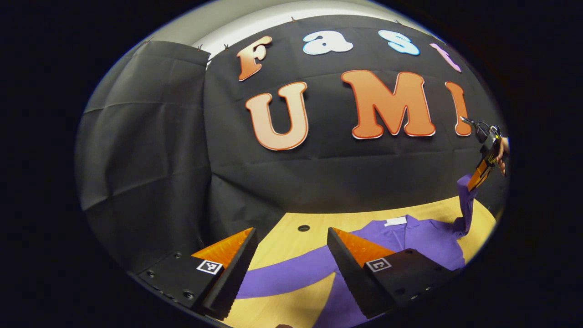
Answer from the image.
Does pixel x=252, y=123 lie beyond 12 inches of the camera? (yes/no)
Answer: yes
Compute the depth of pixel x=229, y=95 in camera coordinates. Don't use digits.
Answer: twenty-nine inches
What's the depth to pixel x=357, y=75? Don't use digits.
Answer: seventeen inches
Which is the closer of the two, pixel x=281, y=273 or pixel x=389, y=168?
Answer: pixel x=281, y=273
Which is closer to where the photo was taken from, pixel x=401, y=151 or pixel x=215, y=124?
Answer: pixel x=401, y=151
